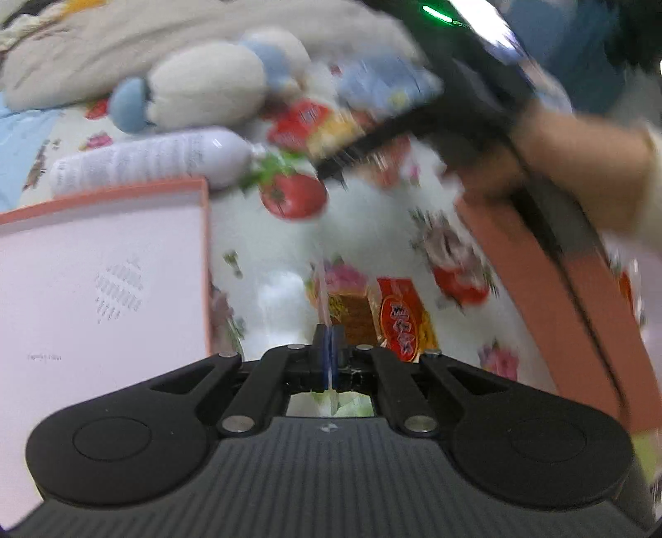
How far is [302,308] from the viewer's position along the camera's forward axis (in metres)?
0.250

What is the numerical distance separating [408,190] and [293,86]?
193mm

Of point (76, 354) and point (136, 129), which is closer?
point (76, 354)

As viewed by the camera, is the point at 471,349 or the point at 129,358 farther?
the point at 471,349

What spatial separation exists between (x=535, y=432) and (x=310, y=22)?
0.553 meters

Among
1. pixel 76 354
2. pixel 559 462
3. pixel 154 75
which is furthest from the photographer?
pixel 154 75

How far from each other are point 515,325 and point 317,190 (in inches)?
9.89

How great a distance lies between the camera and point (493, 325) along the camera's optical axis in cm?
27.2

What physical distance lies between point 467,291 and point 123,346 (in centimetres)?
31.5

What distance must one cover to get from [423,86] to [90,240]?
48.2cm

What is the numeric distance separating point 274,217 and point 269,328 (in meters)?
0.107

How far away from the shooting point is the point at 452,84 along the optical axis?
0.433 feet

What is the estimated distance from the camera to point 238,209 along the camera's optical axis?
0.288m

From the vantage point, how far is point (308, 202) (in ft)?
1.005

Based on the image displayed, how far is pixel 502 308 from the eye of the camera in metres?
0.285

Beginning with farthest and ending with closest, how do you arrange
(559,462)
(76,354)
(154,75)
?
1. (154,75)
2. (76,354)
3. (559,462)

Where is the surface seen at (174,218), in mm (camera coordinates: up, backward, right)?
(40, -265, -148)

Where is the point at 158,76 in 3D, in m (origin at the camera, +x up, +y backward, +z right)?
(0.188, -0.239, -0.177)

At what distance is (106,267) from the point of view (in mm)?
228

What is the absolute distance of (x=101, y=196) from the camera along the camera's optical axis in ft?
0.774

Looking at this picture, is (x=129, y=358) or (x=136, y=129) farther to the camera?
(x=136, y=129)

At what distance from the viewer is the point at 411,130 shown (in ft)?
0.516

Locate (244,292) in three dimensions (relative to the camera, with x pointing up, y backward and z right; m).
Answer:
(-0.026, -0.247, -0.072)
